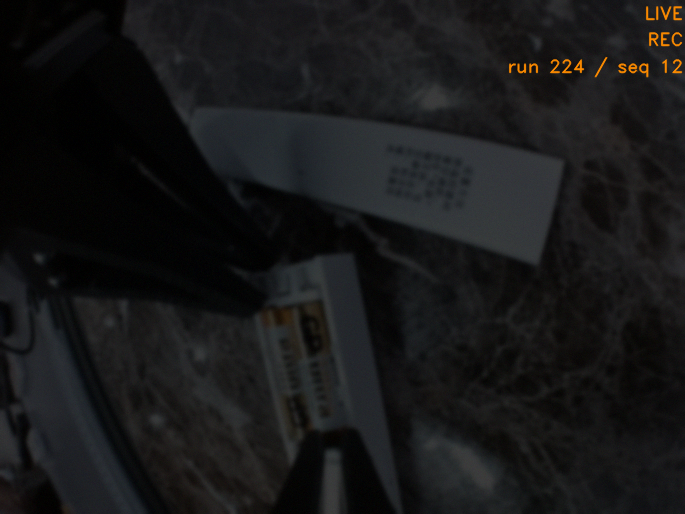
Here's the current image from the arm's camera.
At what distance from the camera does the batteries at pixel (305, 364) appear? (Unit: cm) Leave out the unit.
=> 10.1
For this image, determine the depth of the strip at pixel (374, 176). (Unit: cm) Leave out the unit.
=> 10.8
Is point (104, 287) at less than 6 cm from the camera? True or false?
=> false
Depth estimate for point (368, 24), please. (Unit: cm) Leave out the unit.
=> 11.1
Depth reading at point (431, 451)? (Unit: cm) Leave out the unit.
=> 10.6
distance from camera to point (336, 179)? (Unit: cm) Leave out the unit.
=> 11.5
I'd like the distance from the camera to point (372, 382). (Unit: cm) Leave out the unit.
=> 11.0
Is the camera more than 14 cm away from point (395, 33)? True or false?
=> false
